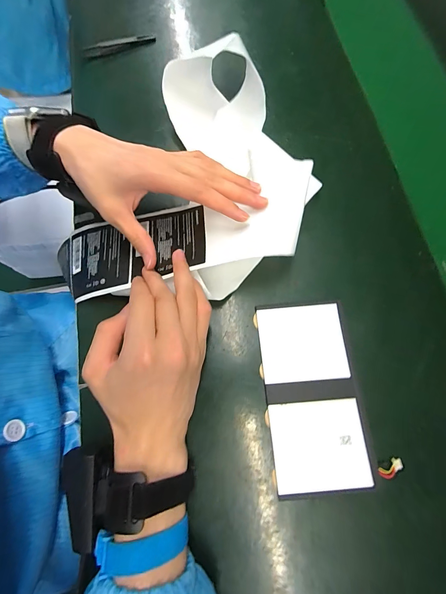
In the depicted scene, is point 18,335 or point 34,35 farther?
point 34,35

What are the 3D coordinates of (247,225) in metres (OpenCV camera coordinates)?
(0.023, -0.067, 0.259)

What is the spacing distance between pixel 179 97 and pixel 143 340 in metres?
0.32

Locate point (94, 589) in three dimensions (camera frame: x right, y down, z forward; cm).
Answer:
(-8.7, 19.9, 18.9)

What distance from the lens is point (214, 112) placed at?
1.189 ft

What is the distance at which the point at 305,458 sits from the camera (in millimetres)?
249

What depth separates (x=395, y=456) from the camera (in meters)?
0.25

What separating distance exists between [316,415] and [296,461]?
44 millimetres

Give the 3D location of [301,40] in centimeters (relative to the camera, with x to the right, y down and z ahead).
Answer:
(11.4, -37.0, 39.9)

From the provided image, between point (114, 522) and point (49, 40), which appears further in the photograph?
point (49, 40)

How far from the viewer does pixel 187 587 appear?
0.19m

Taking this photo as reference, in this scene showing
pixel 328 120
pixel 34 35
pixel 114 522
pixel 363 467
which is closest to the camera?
pixel 114 522

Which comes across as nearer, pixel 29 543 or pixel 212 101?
pixel 29 543

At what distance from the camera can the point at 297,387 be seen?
26.4cm

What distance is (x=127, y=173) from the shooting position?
23.2 cm

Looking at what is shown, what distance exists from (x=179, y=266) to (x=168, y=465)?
161mm

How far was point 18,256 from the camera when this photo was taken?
0.47 meters

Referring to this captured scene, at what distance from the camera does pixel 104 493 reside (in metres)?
0.21

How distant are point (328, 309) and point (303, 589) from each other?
0.24m

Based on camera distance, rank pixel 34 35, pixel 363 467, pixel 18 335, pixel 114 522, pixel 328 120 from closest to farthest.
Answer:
pixel 114 522, pixel 363 467, pixel 18 335, pixel 328 120, pixel 34 35

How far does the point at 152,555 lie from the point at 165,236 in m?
0.26

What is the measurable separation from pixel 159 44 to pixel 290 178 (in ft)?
1.09

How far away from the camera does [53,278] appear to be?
55.2 cm
